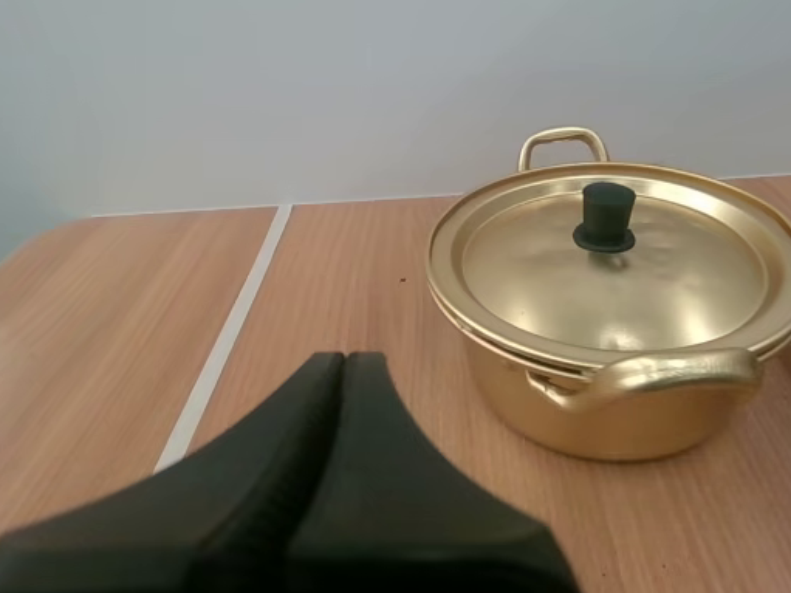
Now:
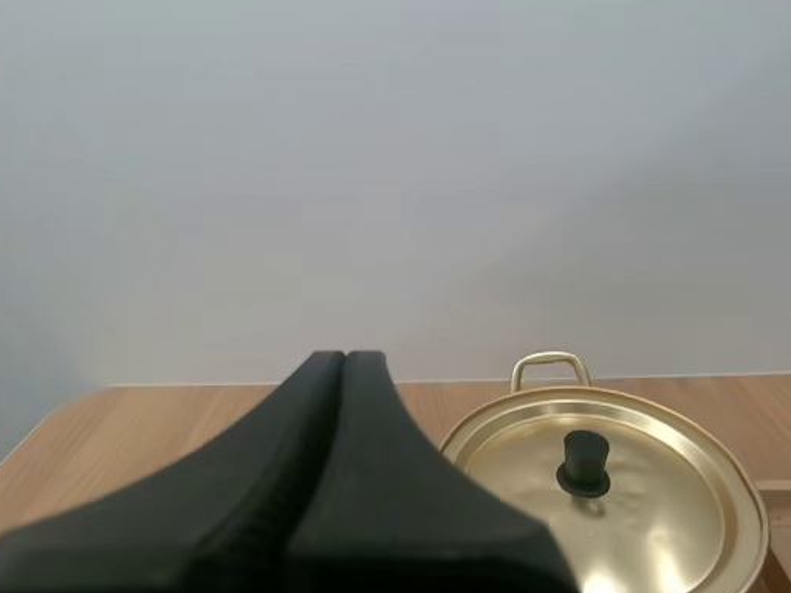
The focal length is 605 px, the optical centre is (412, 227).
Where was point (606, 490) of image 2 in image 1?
[630, 245]
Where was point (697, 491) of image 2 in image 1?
[734, 247]
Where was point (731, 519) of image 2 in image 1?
[775, 268]
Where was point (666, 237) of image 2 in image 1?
[696, 11]
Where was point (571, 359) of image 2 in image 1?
[587, 136]
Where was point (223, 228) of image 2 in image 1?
[188, 21]
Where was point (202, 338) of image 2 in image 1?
[178, 156]
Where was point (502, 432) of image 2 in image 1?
[508, 208]
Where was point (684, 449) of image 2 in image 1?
[718, 213]
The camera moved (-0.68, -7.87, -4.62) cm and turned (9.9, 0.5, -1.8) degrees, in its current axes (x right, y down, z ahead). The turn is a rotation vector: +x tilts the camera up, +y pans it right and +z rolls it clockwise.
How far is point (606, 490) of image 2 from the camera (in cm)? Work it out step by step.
Same point in image 1: (630, 245)
Lens distortion: small
With the camera's turn undone = (630, 245) rotated by (-9.9, -0.5, 1.8) degrees = (626, 358)
Disparity in y = 358 − 490 = -132 px
Pixels from centre = 358 − 227 = 131 px
Depth = (focal length × move down − pixels from centre × move ahead) ÷ disparity = (605 × (-7.87) − 131 × (-4.62)) ÷ (-132) = (-4761.35 − (-605.22)) ÷ (-132) = -4156.13 ÷ (-132) = 31.5 cm
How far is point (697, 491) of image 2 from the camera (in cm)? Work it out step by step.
Same point in image 1: (734, 247)
Lens distortion: small
With the camera's turn undone = (734, 247) rotated by (-9.9, -0.5, 1.8) degrees = (732, 363)
Disparity in y = 363 − 491 = -128 px
Pixels from centre = 363 − 227 = 136 px
Depth = (focal length × move down − pixels from centre × move ahead) ÷ disparity = (605 × (-7.87) − 136 × (-4.62)) ÷ (-128) = (-4761.35 − (-628.32)) ÷ (-128) = -4133.03 ÷ (-128) = 32.3 cm
